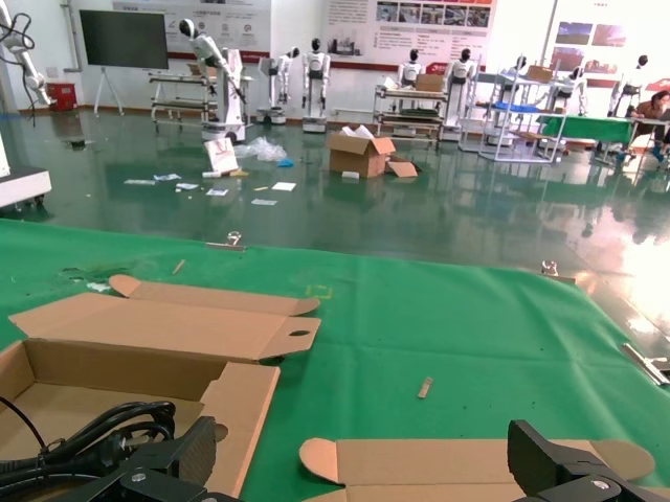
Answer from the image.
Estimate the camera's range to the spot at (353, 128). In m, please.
5.36m

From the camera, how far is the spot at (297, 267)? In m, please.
0.71m

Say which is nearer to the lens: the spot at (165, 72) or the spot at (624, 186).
the spot at (624, 186)

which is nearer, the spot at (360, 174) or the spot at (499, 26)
the spot at (360, 174)

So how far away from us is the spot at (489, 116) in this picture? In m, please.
5.19m

